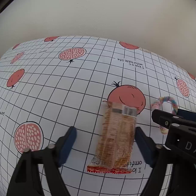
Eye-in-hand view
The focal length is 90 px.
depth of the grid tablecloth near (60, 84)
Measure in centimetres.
16
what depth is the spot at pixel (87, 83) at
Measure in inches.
7
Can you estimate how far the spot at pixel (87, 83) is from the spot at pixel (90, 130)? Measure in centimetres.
8
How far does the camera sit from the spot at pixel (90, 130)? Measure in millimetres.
125
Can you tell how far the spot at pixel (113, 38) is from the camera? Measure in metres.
0.31
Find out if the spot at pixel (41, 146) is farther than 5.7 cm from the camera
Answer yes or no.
yes
